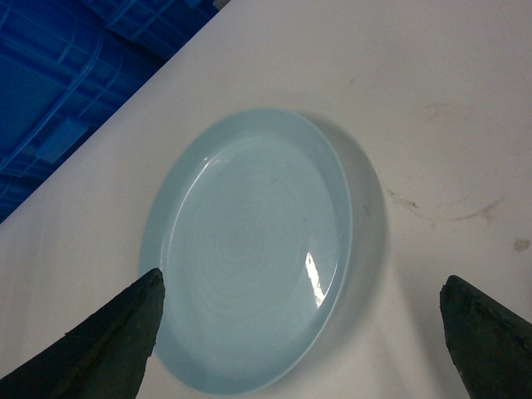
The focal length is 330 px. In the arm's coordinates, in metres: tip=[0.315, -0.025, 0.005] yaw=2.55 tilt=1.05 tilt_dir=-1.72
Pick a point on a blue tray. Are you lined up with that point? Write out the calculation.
Blue tray: at (257, 250)
Spot straight below the gripper: (389, 305)
Error right in the image ≈ -0.084 m
Error up in the image ≈ 0.039 m
Image right, in the arm's axes = (cos(yaw), sin(yaw)) = (cos(2.55), sin(2.55)) = (-0.830, 0.558)
Image up, in the arm's axes = (-sin(yaw), cos(yaw)) = (-0.558, -0.830)
Move = error right * image right + error up * image up = -0.084 * (-0.830, 0.558) + 0.039 * (-0.558, -0.830) = (0.048, -0.079) m
New position = tip + move = (0.315, -0.025) + (0.048, -0.079) = (0.363, -0.104) m
Distance to move = sqrt(0.048^2 + (-0.079)^2) = 0.092 m
Lined up (within 0.02 m)? 0.092 >= 0.02, so no
